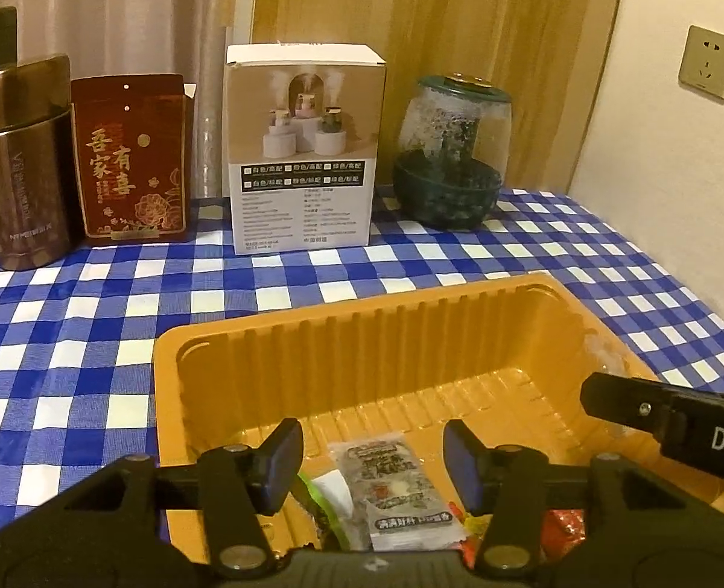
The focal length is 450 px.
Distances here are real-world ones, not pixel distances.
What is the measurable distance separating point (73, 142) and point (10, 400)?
0.23m

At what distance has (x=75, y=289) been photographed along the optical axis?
0.34 m

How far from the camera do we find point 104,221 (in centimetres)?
38.4

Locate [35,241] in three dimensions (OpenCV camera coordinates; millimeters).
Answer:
(-310, -54, 344)

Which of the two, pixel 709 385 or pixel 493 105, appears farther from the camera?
pixel 493 105

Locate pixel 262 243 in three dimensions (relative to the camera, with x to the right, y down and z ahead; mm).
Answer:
(-94, -48, 419)

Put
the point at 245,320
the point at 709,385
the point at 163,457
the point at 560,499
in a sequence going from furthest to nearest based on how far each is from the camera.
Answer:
the point at 709,385 → the point at 245,320 → the point at 163,457 → the point at 560,499

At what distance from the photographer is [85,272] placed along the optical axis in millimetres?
361

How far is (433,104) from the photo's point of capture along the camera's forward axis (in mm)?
430

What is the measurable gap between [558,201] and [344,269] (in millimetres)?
416

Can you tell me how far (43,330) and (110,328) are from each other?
0.06m

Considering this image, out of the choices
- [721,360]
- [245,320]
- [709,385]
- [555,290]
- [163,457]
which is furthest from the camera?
[721,360]

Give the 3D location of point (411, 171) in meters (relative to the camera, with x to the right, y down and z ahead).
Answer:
(0.053, -0.134, 0.478)

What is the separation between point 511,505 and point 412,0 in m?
0.53

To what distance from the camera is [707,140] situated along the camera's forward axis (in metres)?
0.42

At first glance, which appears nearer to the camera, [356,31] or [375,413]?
[375,413]

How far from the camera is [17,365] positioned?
0.26 metres

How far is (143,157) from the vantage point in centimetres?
36.2

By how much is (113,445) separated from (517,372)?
283 millimetres

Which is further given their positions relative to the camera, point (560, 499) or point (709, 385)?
point (709, 385)

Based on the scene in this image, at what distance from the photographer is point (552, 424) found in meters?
0.28

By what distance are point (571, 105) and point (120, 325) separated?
0.65 metres

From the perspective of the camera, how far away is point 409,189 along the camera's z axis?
48.8 centimetres
